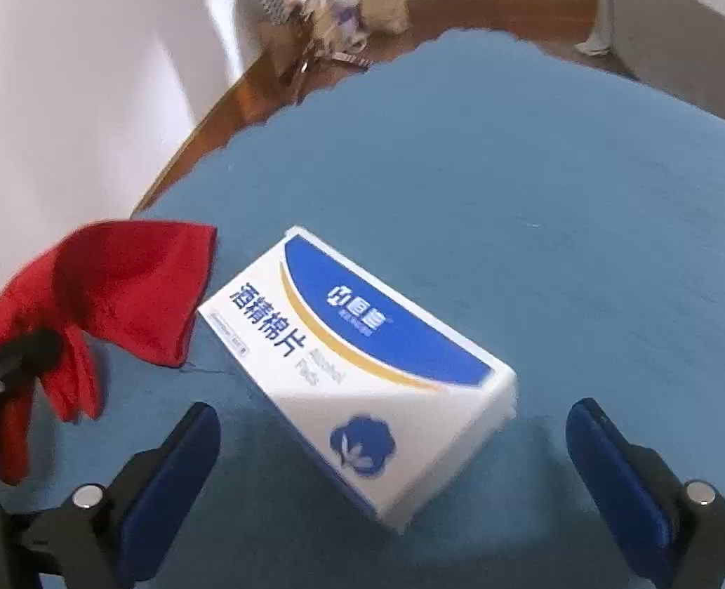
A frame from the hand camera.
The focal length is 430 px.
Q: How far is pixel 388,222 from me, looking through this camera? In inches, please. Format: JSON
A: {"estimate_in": 8.3}
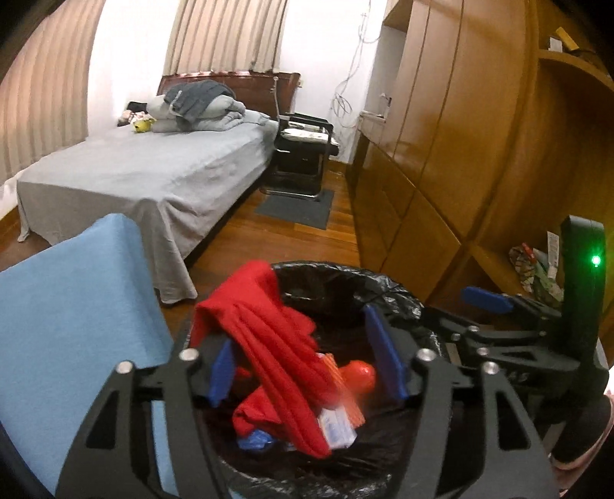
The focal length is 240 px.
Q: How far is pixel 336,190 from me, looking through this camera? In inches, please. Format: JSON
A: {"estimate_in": 84.3}
